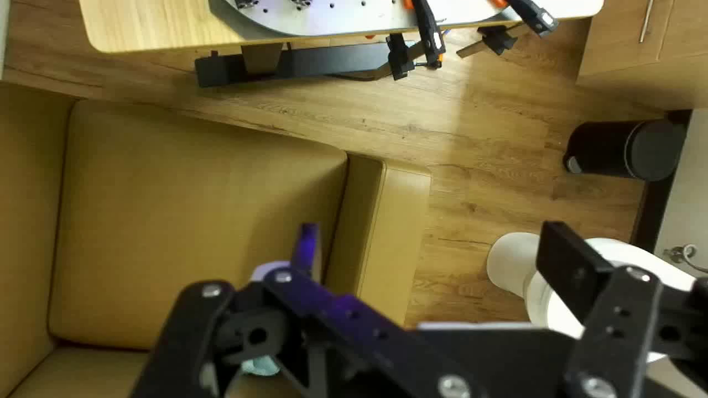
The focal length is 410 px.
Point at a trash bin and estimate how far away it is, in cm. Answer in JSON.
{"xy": [630, 150], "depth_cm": 131.6}
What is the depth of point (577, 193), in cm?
162.6
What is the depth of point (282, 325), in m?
0.108
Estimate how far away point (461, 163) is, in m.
1.507
